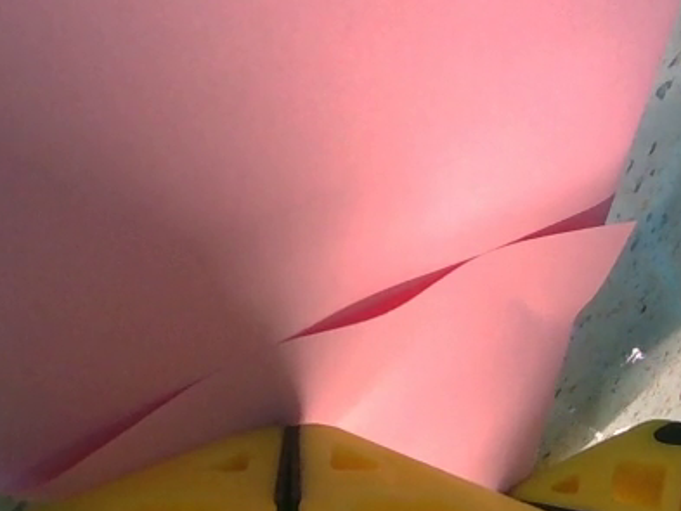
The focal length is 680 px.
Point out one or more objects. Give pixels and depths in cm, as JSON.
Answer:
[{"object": "paper plane", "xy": [241, 90], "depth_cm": 6.3}]

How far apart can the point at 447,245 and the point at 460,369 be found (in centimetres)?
2.8

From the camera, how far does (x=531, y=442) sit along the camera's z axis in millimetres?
151

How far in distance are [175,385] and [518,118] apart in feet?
0.191

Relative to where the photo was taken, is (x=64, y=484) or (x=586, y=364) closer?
(x=64, y=484)

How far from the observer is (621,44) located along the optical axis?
0.338ft

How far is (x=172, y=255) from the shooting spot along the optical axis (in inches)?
2.66

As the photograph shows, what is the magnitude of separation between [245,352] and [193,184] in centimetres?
2.5

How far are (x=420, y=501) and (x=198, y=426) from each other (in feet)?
0.089

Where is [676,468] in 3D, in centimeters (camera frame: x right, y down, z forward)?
(6.8, 4.3, 14.6)

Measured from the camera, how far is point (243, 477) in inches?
2.91

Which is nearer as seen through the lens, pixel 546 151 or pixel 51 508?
pixel 51 508

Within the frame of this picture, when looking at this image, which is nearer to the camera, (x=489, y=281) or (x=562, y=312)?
(x=489, y=281)

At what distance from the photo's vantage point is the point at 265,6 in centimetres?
6.1

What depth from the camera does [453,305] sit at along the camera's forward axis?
0.106m

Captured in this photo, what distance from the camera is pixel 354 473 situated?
0.248 ft

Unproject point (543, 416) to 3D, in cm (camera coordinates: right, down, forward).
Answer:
(4.3, 3.4, 15.0)

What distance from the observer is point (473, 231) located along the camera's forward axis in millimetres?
101
